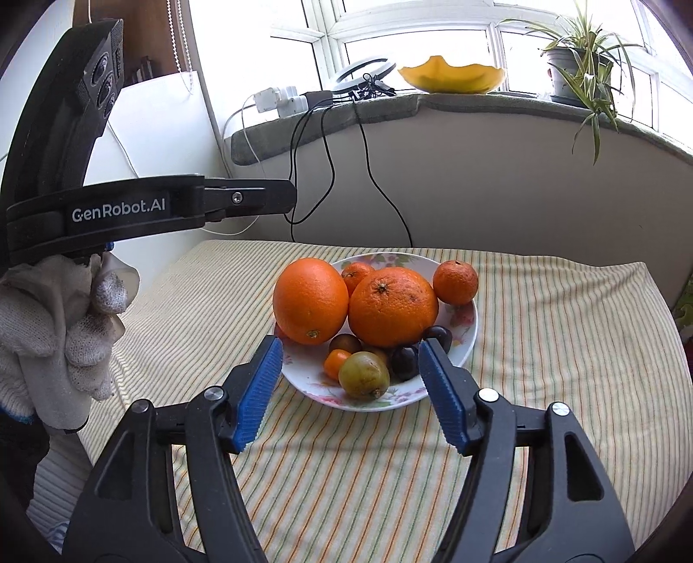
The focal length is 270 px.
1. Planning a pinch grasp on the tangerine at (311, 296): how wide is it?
The span of the tangerine at (311, 296) from edge to edge is 60 millimeters.
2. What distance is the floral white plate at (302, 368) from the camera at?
Seen from the camera, the floral white plate at (302, 368) lies at a depth of 200 millimeters.
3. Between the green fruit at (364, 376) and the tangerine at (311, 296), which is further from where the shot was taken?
Comparing the tangerine at (311, 296) with the green fruit at (364, 376), the object at greater depth is the tangerine.
